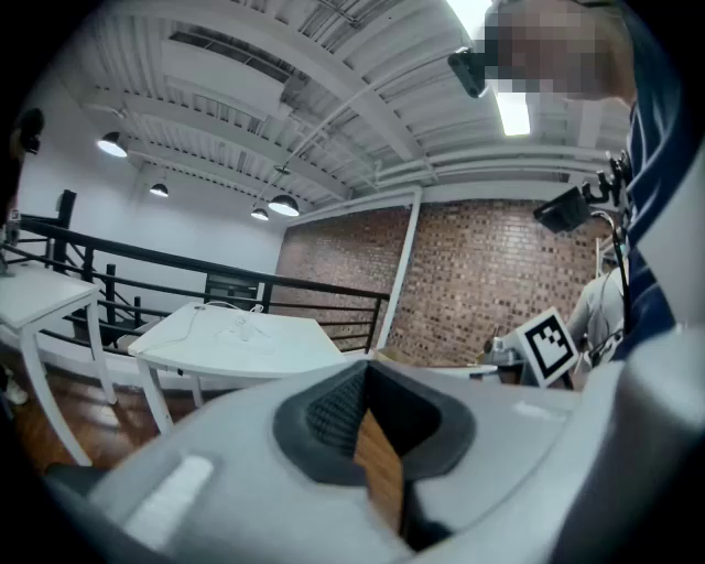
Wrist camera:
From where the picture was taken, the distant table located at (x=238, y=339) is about 1.8 ft away.
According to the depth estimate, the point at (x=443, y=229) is 6.2 ft from the camera.
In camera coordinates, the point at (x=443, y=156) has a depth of 4.7 ft.
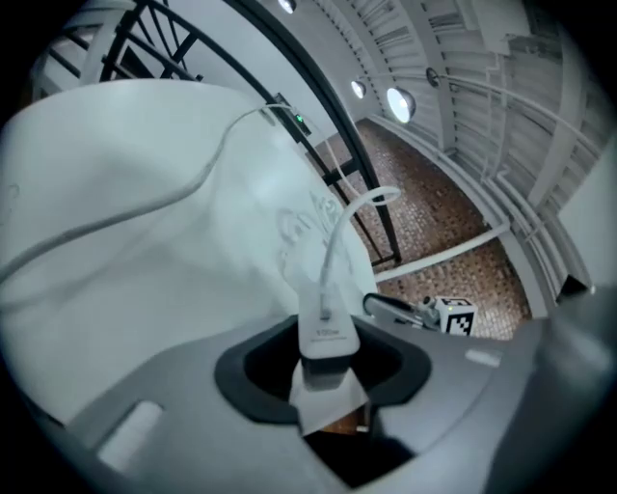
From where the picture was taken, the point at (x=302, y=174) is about 1.1 ft away.
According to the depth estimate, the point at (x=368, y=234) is 4.4 ft from the camera.
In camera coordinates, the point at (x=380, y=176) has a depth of 8.8 ft.
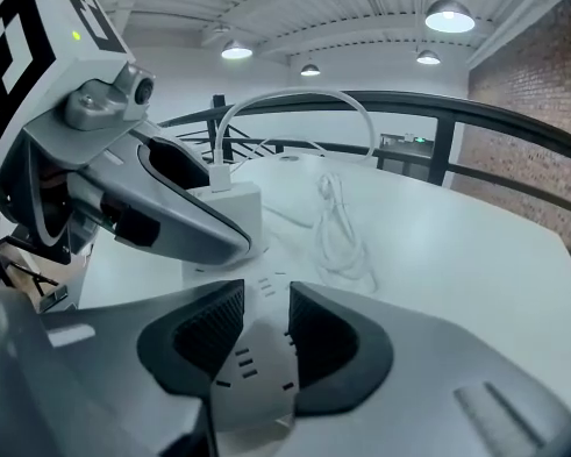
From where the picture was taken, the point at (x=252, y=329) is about 0.4 ft away.
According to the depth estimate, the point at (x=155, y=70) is 6.3 ft from the camera.
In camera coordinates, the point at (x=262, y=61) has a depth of 11.1 ft.
